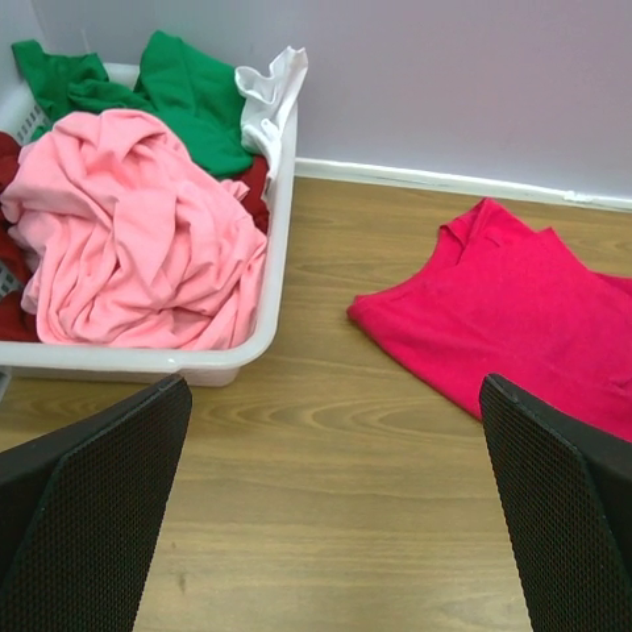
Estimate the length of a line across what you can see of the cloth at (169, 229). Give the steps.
Actual span ≈ 19.3 cm
Opposite edges: (12, 229), (257, 229)
Span in the image = 257 − 12 = 245 px
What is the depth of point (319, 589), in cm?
36.6
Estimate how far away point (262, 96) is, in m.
0.508
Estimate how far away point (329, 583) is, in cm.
36.9
